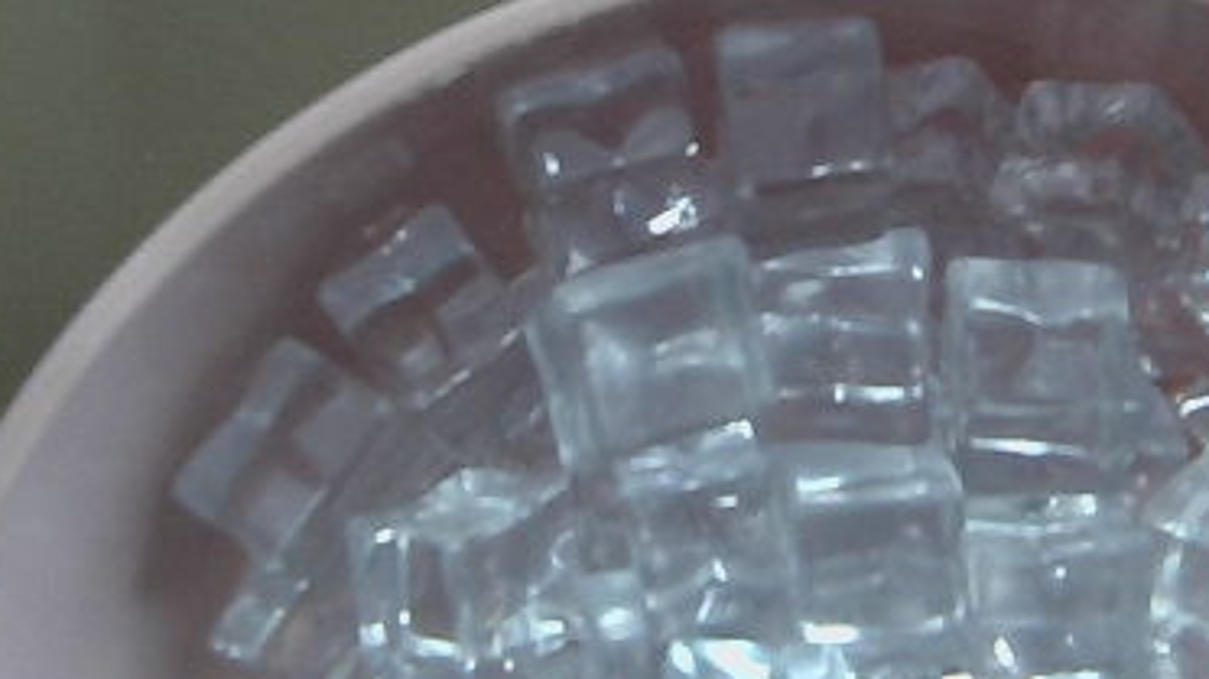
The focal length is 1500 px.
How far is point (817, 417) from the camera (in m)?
0.180
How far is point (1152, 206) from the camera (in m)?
0.187
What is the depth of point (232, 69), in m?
0.231
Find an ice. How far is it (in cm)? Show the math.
Location: (846, 307)
Edges: (842, 246), (847, 438)
Apparent span = √((847 − 842)² + (438 − 246)²) = 192 px
Real span ≈ 2.3 cm
Depth = focal length × real span / apparent span = 1500 × 2.3 / 192 = 18.0 cm
